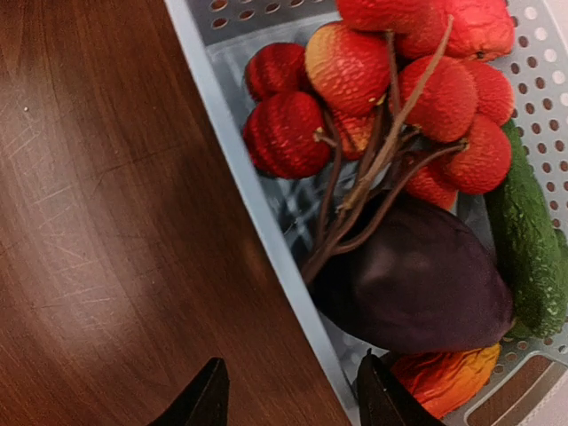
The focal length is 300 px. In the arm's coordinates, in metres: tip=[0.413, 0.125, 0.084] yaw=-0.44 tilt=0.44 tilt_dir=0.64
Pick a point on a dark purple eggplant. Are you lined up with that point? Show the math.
Dark purple eggplant: pixel (421, 288)
Going straight down, the gripper lands at: (264, 304)
Offset right in the image ≈ 0.052 m
Offset up in the image ≈ 0.022 m
Image right, in the arm's axes = (cos(yaw), sin(yaw)) = (cos(-0.44), sin(-0.44)) = (0.905, -0.426)
Image up, in the arm's axes = (-sin(yaw), cos(yaw)) = (0.426, 0.905)
Move = offset right · image right + offset up · image up = 0.052 · (0.905, -0.426) + 0.022 · (0.426, 0.905) = (0.056, -0.002) m
New position = tip + move = (0.413, 0.125) + (0.056, -0.002) = (0.469, 0.123) m
Length of the move = √(0.056² + (-0.002)²) = 0.056 m
Lined up (within 0.02 m)? 0.056 ≥ 0.02, so no
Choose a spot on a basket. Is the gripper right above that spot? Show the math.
Basket: pixel (222, 33)
Going straight down, the gripper lands at: (264, 304)
Offset right in the image ≈ -0.023 m
Offset up in the image ≈ 0.148 m
Image right, in the arm's axes = (cos(yaw), sin(yaw)) = (cos(-0.44), sin(-0.44)) = (0.905, -0.426)
Image up, in the arm's axes = (-sin(yaw), cos(yaw)) = (0.426, 0.905)
Move = offset right · image right + offset up · image up = -0.023 · (0.905, -0.426) + 0.148 · (0.426, 0.905) = (0.042, 0.144) m
New position = tip + move = (0.413, 0.125) + (0.042, 0.144) = (0.455, 0.269) m
Length of the move = √(0.042² + 0.144²) = 0.150 m
Lined up (within 0.02 m)? 0.150 ≥ 0.02, so no
